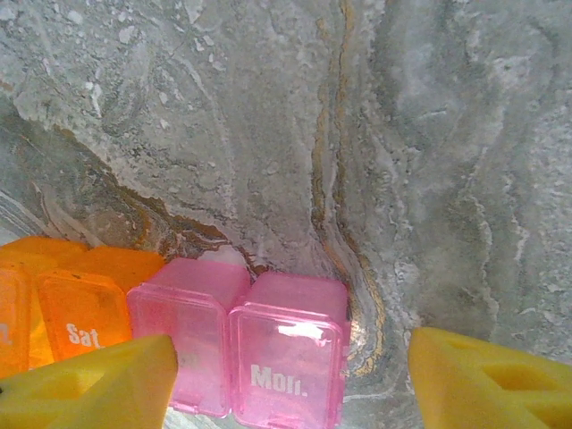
In the frame, are the jaws right or left of the outer orange box at column 82, row 294?
a. left
b. right
b
For the gripper to reach the pink box at column 185, row 303, is the correct image-space direction down or up?
a. up
b. down
a
in this photo, which way does the outer orange box at column 82, row 294 have to slide to end up at the pink box at column 185, row 303: right or left?
a. right
b. left
a
